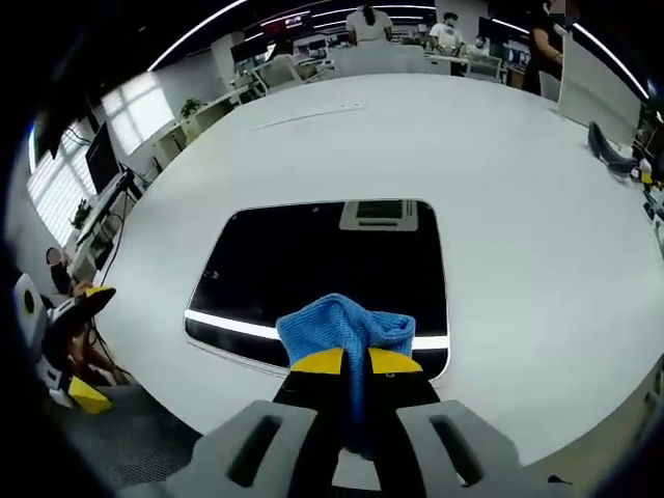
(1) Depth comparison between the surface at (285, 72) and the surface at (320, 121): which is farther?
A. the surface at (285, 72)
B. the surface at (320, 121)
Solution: A. the surface at (285, 72)
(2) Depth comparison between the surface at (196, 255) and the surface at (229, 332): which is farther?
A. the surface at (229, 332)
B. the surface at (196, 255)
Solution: B. the surface at (196, 255)
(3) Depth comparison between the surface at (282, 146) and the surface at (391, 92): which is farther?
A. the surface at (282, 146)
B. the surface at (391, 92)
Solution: B. the surface at (391, 92)
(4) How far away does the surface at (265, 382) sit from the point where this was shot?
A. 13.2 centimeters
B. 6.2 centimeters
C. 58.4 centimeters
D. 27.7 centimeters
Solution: A. 13.2 centimeters
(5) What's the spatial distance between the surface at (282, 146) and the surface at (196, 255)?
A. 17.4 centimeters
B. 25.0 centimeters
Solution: B. 25.0 centimeters
